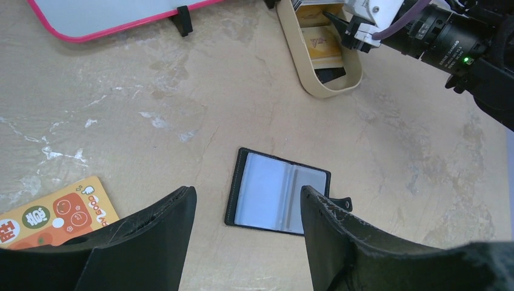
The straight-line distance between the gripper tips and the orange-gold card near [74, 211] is 22 centimetres.
